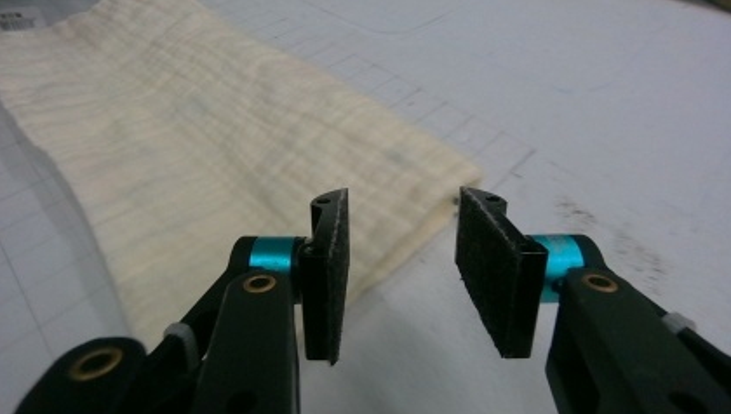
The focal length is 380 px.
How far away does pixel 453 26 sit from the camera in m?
0.29

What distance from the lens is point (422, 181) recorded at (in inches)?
7.15

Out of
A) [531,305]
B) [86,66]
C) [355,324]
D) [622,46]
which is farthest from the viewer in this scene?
[622,46]

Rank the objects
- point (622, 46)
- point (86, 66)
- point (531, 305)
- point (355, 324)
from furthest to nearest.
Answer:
point (622, 46), point (86, 66), point (355, 324), point (531, 305)

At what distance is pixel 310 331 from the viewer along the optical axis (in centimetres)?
7.6

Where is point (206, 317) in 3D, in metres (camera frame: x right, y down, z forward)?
(-0.029, 0.020, 0.068)

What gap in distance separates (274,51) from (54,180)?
0.15 m

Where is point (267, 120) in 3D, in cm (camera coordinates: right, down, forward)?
(-5.5, -4.8, 21.1)

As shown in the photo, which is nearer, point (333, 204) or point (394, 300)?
point (333, 204)

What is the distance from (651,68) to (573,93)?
0.07 m

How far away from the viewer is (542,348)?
0.13m

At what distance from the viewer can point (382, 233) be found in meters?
0.16

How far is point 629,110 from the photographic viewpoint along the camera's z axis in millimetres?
222

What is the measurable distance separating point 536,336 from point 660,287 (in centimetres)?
6.2

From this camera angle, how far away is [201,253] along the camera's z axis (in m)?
0.15

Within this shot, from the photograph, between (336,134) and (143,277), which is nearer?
(143,277)

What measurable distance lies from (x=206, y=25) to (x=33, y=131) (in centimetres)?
14.0

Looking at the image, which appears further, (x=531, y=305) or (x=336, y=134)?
(x=336, y=134)

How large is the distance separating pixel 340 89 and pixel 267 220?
0.10 metres

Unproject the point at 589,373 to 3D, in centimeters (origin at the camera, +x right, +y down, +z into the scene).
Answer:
(3.6, 2.7, 6.1)

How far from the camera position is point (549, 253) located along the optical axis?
75mm

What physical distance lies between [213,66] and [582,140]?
9.00 inches

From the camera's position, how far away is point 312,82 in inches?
9.30
